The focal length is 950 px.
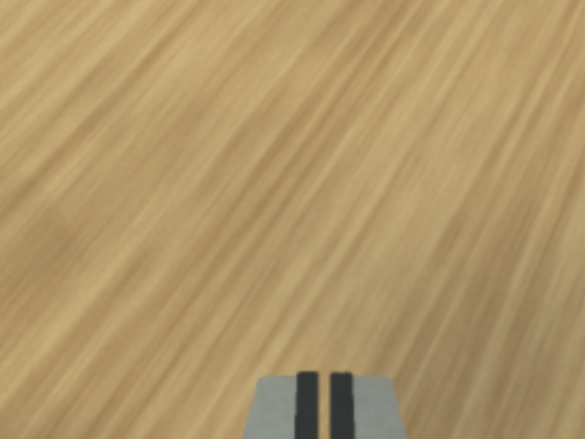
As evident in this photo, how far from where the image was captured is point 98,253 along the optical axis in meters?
0.130

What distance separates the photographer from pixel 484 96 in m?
0.150

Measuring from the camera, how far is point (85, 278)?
12.8 centimetres

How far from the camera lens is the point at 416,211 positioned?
0.137 m
